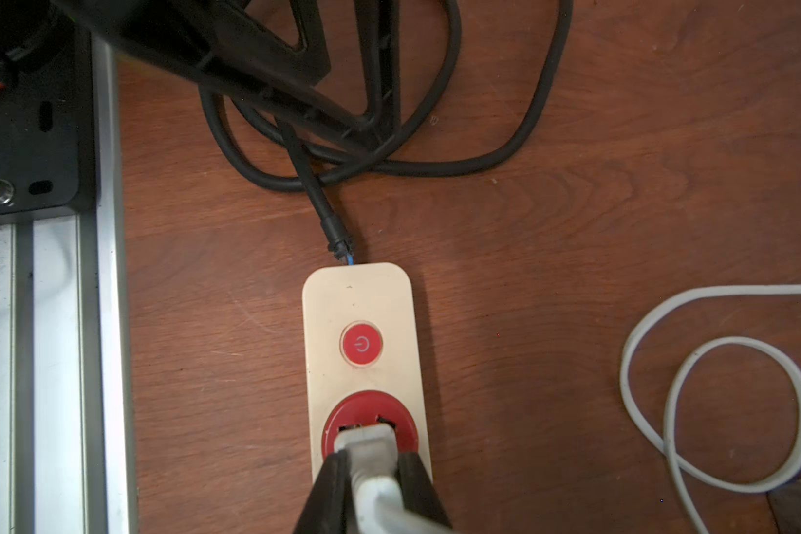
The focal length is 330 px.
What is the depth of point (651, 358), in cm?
16.3
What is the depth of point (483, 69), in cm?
18.1
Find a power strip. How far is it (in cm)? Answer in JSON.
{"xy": [358, 303], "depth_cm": 13.0}
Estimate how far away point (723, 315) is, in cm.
16.8
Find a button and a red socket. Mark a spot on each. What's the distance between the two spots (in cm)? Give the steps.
Button: pixel (361, 344), depth ~ 12.8 cm
Red socket: pixel (409, 429), depth ~ 12.3 cm
Offset across the image ~ 3.4 cm
Depth offset = 12.8 - 12.3 = 0.5 cm
Distance = sqrt(offset across the image**2 + depth offset**2) = sqrt(3.4**2 + 0.5**2) = 3.4 cm
